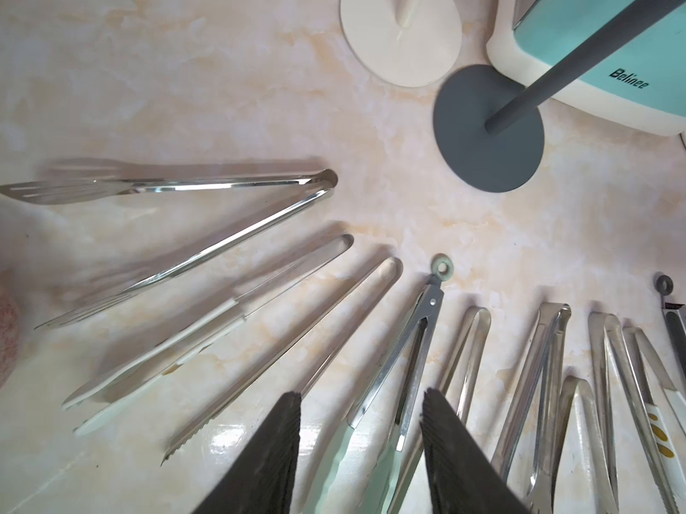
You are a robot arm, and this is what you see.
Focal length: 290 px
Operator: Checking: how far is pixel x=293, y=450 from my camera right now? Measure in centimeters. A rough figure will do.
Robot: Approximately 9 cm
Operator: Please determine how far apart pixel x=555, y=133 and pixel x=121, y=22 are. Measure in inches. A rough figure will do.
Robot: Approximately 18 in
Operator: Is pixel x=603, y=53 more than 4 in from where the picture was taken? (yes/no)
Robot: Yes
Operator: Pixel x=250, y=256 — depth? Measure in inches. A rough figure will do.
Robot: Approximately 10 in
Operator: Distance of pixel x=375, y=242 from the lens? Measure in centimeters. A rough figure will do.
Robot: Approximately 28 cm
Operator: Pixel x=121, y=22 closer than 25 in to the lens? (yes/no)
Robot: Yes
